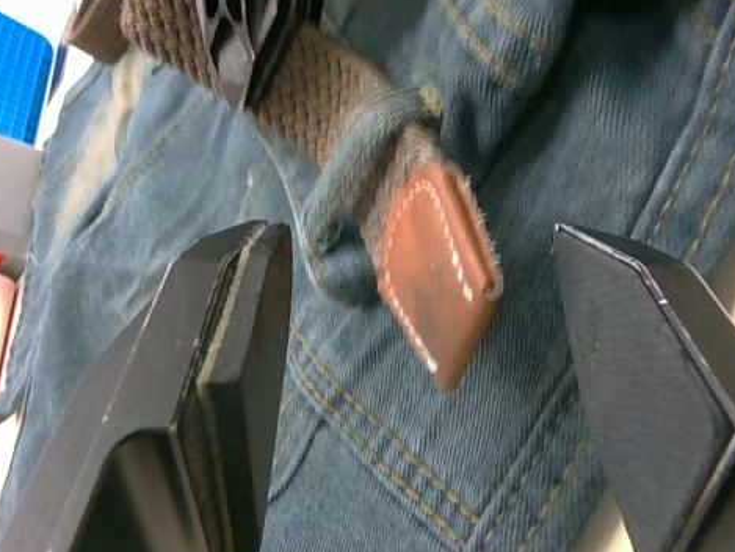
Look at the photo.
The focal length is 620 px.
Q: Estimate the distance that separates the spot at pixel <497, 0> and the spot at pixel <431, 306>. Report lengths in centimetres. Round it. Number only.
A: 7
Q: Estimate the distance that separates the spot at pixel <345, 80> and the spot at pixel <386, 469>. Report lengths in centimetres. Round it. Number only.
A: 9
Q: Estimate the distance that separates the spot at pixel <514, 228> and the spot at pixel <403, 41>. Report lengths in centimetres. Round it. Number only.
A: 7
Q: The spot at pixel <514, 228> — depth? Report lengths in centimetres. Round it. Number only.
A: 12
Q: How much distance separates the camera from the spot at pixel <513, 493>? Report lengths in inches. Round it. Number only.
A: 4
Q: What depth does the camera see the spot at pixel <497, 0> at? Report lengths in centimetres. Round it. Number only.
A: 12
